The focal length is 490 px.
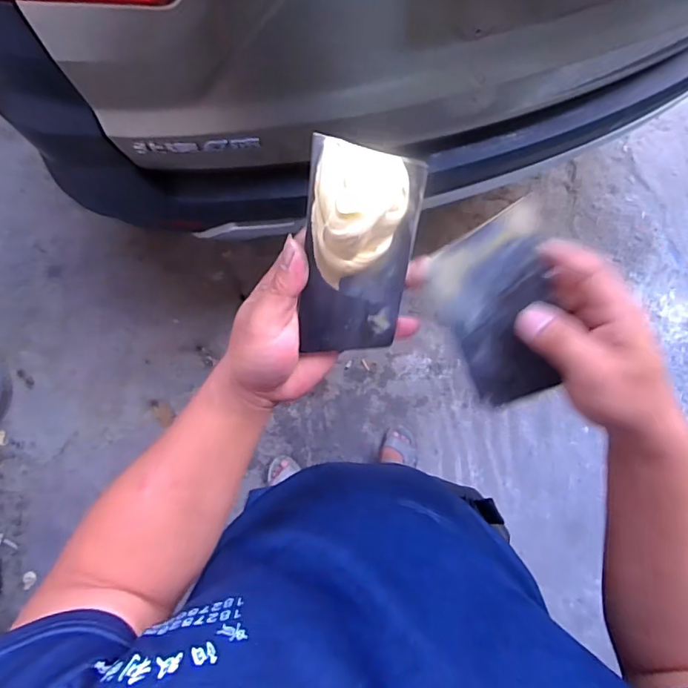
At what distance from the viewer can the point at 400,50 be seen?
2.355 ft

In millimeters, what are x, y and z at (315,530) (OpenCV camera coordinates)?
(-21, 138, 364)

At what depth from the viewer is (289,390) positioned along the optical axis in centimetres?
35.1

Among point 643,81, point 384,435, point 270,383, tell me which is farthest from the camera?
point 384,435

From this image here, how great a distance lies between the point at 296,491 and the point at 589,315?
0.300 metres

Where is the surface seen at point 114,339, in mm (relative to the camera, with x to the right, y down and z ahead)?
(-704, -15, 1506)

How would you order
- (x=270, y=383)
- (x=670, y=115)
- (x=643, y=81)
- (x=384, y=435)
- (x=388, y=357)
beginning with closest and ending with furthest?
1. (x=270, y=383)
2. (x=643, y=81)
3. (x=384, y=435)
4. (x=388, y=357)
5. (x=670, y=115)

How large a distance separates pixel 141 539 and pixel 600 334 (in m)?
0.339

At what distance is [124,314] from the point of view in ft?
5.042

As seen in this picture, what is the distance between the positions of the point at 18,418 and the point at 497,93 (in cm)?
149.4

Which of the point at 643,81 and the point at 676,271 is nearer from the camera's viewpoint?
the point at 643,81

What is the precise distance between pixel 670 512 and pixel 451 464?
3.628 ft

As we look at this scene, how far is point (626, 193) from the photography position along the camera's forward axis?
1.597 metres

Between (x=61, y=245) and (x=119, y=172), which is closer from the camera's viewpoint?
(x=119, y=172)

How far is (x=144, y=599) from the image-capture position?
0.349 m

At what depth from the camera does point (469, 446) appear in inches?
56.60

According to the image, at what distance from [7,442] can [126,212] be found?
2.799 ft

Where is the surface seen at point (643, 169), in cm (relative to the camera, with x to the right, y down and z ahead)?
(101.1, -58.9, 165.5)

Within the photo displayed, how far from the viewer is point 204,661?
0.774 ft

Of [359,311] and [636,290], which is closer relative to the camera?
[359,311]

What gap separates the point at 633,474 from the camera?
0.335 meters

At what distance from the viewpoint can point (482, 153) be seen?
891mm

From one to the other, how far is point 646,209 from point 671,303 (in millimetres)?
312
